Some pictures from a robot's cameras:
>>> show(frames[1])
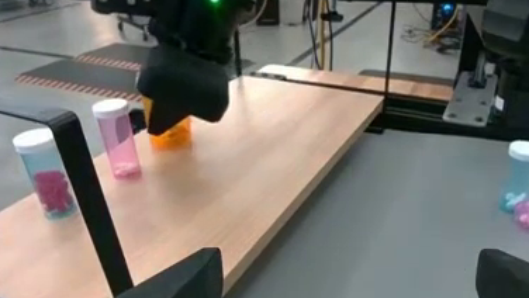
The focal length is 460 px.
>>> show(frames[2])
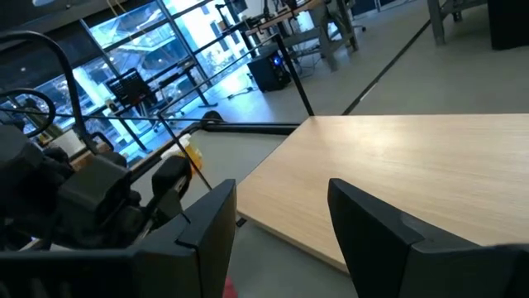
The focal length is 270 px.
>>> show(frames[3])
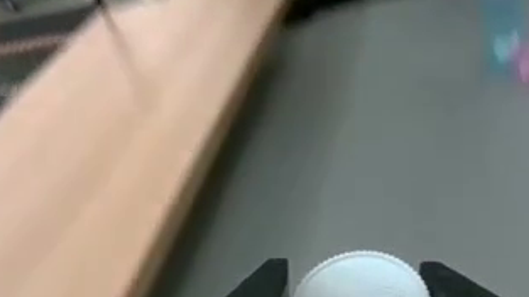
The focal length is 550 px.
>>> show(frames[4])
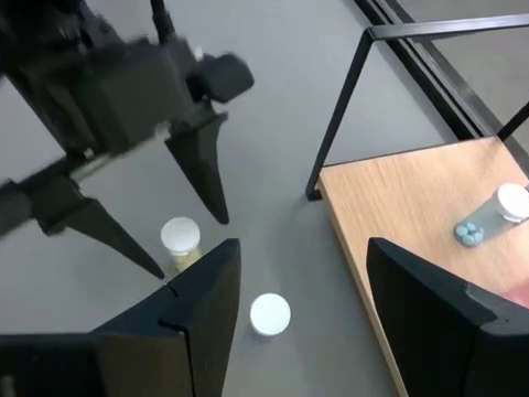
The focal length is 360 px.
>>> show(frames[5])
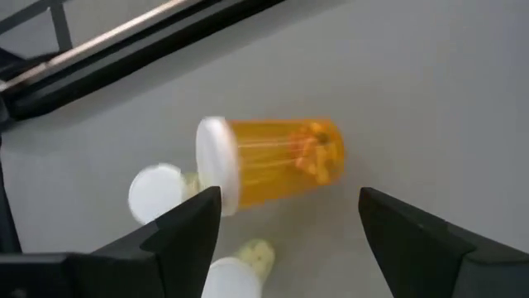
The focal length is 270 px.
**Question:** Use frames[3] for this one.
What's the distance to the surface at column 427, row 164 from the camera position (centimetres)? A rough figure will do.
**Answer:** 30 centimeters

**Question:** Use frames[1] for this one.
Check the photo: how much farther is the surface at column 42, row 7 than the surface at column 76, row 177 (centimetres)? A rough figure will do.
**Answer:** 542 centimeters

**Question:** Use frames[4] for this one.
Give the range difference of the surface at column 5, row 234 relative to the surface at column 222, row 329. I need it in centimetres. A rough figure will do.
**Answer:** 10 centimeters

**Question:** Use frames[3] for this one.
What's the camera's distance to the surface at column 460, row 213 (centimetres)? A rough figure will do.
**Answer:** 26 centimeters

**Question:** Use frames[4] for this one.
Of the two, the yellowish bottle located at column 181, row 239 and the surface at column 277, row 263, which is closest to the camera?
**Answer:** The yellowish bottle located at column 181, row 239

